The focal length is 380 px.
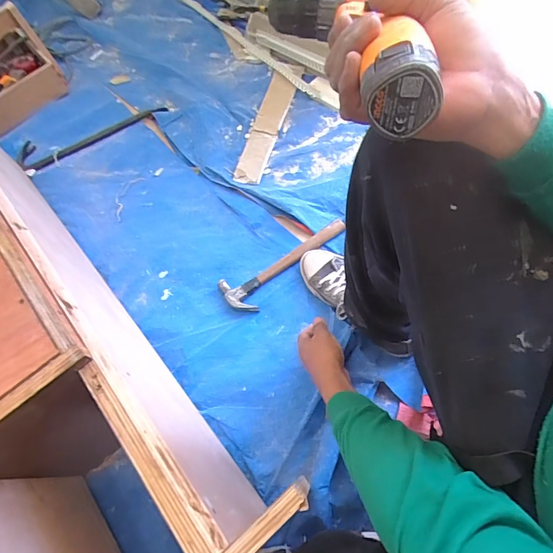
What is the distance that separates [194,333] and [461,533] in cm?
61.4

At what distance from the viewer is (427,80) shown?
228 mm

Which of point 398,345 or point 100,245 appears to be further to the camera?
point 100,245

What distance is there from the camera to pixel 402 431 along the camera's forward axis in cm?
40.7

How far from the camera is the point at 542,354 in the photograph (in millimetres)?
330

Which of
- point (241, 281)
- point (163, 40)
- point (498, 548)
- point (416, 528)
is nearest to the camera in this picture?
point (498, 548)

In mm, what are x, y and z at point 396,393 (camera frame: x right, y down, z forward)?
(223, 218, 712)

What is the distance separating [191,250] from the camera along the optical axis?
2.961 feet

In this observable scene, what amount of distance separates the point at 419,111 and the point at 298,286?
605 mm

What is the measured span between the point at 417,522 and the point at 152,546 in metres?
0.526

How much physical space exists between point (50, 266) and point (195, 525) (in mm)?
387

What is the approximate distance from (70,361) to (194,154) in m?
0.707

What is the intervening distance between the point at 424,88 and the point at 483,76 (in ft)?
0.257

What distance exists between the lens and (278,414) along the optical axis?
722 millimetres

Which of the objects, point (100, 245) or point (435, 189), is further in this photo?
point (100, 245)

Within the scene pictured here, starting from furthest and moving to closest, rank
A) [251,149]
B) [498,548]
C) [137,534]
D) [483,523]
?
[251,149] → [137,534] → [483,523] → [498,548]

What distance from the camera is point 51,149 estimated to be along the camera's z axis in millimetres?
1058

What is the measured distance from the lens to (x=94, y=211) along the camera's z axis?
97.1 centimetres

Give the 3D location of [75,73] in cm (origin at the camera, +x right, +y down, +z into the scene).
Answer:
(-62.1, -62.7, 118.5)

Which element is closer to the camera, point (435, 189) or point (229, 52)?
point (435, 189)

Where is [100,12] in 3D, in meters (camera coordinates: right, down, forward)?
(-0.601, -0.903, 1.307)

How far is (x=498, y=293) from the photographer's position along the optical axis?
33.9cm

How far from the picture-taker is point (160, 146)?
3.373 ft
